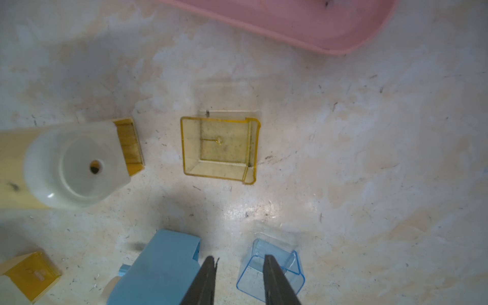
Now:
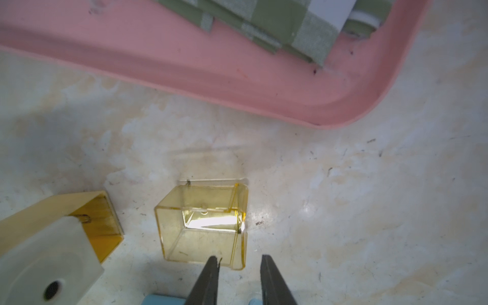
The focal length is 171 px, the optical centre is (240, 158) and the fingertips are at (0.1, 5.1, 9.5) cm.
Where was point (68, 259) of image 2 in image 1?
[107, 149]
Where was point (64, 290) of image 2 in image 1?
[104, 171]
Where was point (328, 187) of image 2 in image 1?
[332, 123]
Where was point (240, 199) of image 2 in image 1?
[253, 131]
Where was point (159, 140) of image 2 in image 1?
[185, 70]
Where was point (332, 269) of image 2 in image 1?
[333, 209]
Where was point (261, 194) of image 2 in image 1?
[272, 127]
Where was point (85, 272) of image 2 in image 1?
[118, 170]
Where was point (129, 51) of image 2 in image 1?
out of view
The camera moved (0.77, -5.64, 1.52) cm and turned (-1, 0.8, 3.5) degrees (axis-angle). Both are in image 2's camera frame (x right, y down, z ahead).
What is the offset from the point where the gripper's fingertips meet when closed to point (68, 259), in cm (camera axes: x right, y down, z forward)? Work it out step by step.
In image 1: (107, 149)
Lens distortion: small
With the camera's turn undone = (107, 149) rotated by (1, -0.8, -3.5) degrees = (103, 154)
Disparity in y = 154 - 259 = -105 px
Pixels from centre = 154 - 158 = -4 px
Depth = (focal length * move down - pixels from centre * move ahead) / disparity = (171 * (-5.64) - (-4) * 1.52) / (-105) = (-964.44 - (-6.08)) / (-105) = -958.36 / (-105) = 9.1 cm
Right of the camera: about -9.2 cm
Down from the camera: about 5.0 cm
Offset = (right, down, depth) - fingertips = (-9.2, 5.0, 9.1) - (0.1, 5.1, 9.5) = (-9.3, -0.1, -0.4) cm
Between the fingers? no
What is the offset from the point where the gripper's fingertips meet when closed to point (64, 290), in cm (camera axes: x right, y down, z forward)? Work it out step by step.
In image 1: (104, 171)
Lens distortion: small
With the camera's turn undone = (104, 171) rotated by (1, -0.8, -3.5) degrees = (101, 177)
Disparity in y = 177 - 290 = -113 px
Pixels from centre = 177 - 158 = 19 px
Depth = (focal length * move down - pixels from centre * move ahead) / disparity = (171 * (-5.64) - 19 * 1.52) / (-113) = (-964.44 - 28.88) / (-113) = -993.32 / (-113) = 8.8 cm
Right of the camera: about -9.1 cm
Down from the camera: about 6.3 cm
Offset = (right, down, depth) - fingertips = (-9.1, 6.3, 8.8) - (0.1, 5.1, 9.5) = (-9.2, 1.2, -0.7) cm
Between the fingers? no
